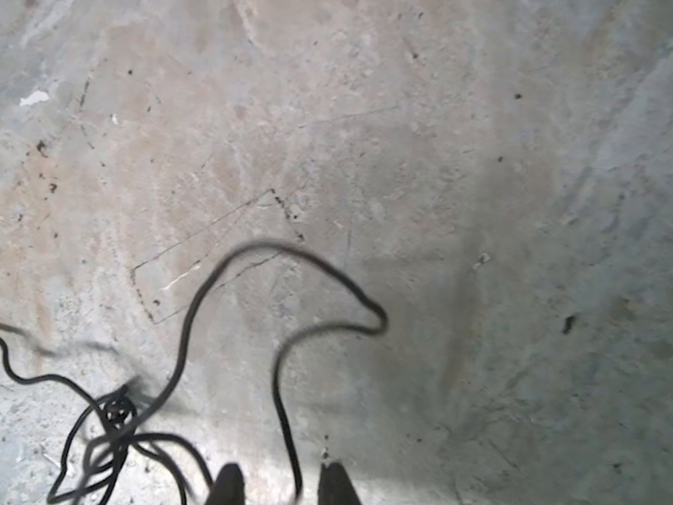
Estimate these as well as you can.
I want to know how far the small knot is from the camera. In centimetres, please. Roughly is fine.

14

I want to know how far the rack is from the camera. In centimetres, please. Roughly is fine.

Not found

